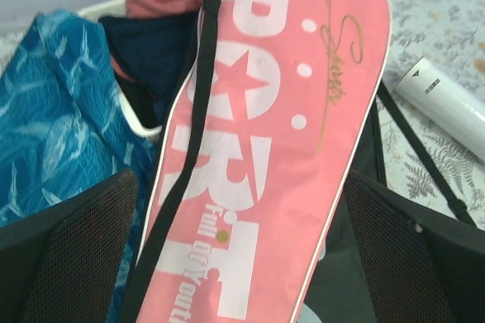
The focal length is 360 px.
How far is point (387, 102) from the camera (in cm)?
55.3
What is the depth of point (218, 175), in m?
0.35
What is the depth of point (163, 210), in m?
0.33
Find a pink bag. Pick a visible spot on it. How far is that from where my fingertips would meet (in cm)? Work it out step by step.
Where the fingertips would meet: at (241, 176), depth ≈ 14.9 cm
Pink bag: at (275, 98), depth ≈ 37.9 cm
Ahead = object depth − fingertip depth = 37.9 − 14.9 = 23.0 cm
Right of the fingertips ≈ 3.2 cm
Down from the fingertips ≈ -5.4 cm
Total distance = √(ahead² + right² + down²) = √(23.0² + 3.2² + (-5.4)²) = 23.8 cm
